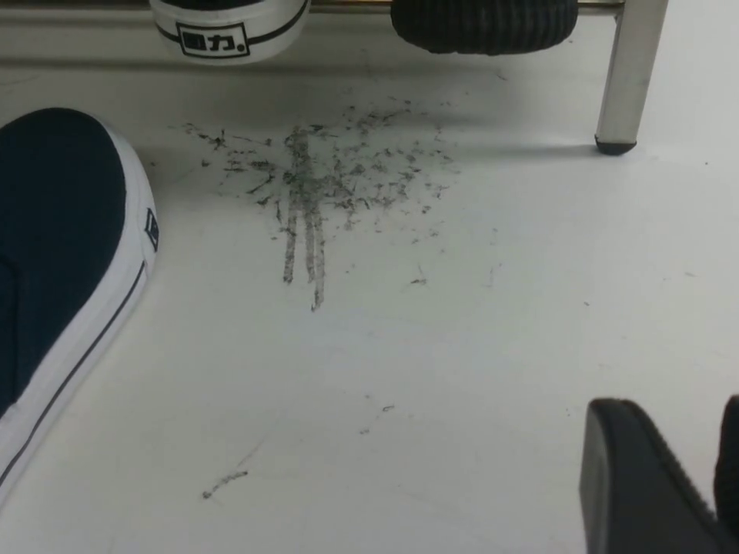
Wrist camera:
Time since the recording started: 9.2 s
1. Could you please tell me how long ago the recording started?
9.2 s
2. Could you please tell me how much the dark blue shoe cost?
Can't tell from the photo.
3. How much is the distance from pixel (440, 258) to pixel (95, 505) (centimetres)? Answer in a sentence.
The distance is about 17.7 cm.
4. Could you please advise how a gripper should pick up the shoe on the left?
Grip it gently by the side edge and lift slowly so the soft fabric isn't crushed.
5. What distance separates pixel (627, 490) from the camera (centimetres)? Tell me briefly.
Around 8.4 cm.
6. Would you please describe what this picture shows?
A white surface with dark scuff marks is seen from above, with a dark blue and white shoe on the left, the ends of other footwear and a metal leg at the top, and dark gripper parts at the lower right.
